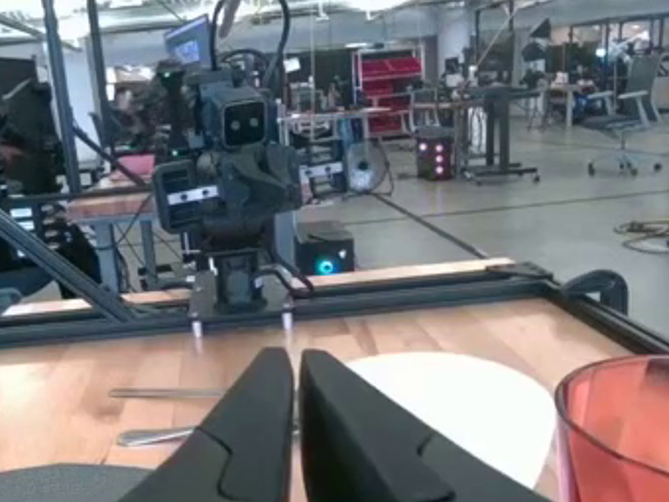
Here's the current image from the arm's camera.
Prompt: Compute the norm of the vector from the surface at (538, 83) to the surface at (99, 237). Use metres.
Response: 4.181 m

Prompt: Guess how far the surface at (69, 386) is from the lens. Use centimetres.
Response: 65.3 cm

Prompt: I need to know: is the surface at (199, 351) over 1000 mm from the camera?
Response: no

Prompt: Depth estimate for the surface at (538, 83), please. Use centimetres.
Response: 524.0 cm

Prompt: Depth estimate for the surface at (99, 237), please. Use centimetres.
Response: 194.6 cm

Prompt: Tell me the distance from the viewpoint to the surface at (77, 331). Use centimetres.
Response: 79.3 cm

